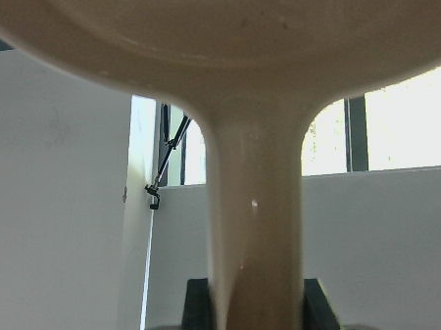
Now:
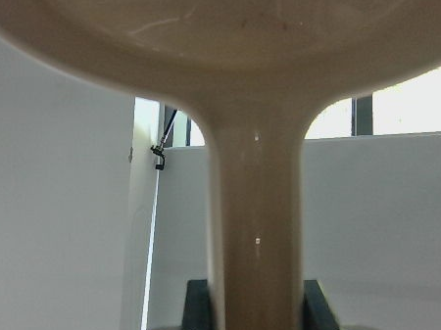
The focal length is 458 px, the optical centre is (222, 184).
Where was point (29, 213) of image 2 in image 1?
[19, 257]
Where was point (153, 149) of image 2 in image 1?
[147, 188]
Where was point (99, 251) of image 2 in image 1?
[91, 294]
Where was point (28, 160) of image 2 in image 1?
[20, 201]
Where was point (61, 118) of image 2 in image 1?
[53, 159]
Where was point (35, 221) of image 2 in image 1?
[25, 265]
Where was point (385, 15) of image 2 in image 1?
[434, 9]
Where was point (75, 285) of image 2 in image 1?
out of view
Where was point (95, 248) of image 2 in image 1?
[87, 291]
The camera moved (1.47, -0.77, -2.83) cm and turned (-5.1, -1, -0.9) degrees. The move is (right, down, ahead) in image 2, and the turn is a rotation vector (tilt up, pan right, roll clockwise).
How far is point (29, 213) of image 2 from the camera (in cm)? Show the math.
Match in image 1: (19, 257)
Lens distortion: small
Corrected for the turn = (19, 257) rotated by (5.1, 1, 0.9) degrees = (30, 212)
Shift in x = 30 - 29 = 1 px, too small to triangulate
Estimated depth ≈ 189.5 cm
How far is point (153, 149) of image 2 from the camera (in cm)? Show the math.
Match in image 1: (147, 188)
Lens distortion: small
Corrected for the turn = (147, 188) rotated by (5.1, 1, 0.9) degrees = (155, 146)
Shift in y = 146 - 149 = -3 px, too small to triangulate
Estimated depth ≈ 199.4 cm
